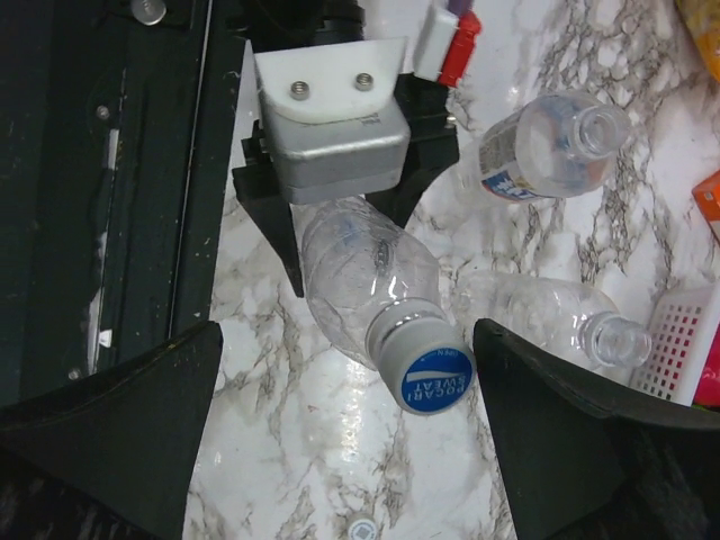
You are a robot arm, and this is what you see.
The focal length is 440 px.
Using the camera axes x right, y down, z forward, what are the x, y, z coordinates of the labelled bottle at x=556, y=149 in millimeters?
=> [121, -77, 274]
